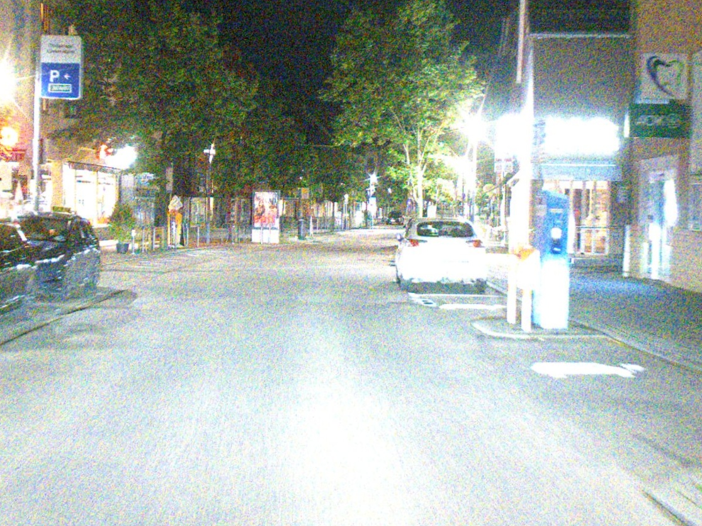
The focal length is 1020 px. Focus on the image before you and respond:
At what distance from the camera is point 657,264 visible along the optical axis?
24.2 metres

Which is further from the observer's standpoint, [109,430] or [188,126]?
[188,126]

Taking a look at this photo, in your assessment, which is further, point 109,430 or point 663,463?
point 109,430

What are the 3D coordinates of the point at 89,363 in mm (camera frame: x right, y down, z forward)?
(-2738, 1007, 10604)

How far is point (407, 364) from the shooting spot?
415 inches

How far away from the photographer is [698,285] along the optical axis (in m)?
20.9

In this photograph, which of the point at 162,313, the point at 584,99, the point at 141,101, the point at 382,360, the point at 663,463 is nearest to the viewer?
the point at 663,463

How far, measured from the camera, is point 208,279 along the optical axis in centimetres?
2387

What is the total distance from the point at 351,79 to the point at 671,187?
16.0m

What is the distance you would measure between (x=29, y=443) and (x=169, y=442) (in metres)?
0.93

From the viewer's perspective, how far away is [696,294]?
19.0m

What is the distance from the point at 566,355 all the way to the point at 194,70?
90.0 ft

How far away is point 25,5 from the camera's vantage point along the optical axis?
3665cm

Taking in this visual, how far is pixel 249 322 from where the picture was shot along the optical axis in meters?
14.5

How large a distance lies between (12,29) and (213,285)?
1979cm

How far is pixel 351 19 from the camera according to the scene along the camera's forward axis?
36.7 m

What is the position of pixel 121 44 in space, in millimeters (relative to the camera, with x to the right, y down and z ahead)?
(-8371, -7621, 36622)

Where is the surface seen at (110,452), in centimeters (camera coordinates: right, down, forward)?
(-158, 118, 670)

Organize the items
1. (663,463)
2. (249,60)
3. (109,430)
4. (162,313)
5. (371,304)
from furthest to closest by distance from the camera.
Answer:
(249,60), (371,304), (162,313), (109,430), (663,463)

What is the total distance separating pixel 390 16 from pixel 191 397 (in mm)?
31575

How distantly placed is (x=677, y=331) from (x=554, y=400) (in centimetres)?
514

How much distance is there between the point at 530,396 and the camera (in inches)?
344

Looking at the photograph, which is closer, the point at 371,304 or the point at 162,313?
the point at 162,313
